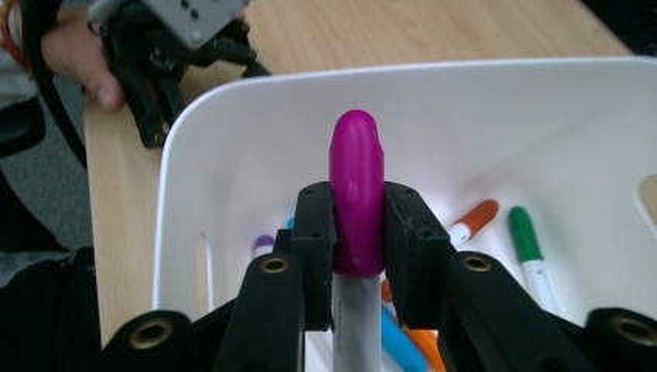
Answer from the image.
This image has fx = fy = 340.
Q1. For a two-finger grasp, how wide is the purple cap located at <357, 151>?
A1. 1.4 cm

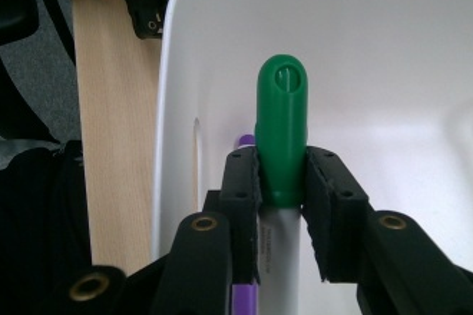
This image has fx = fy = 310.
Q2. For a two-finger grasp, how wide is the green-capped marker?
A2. 1.6 cm

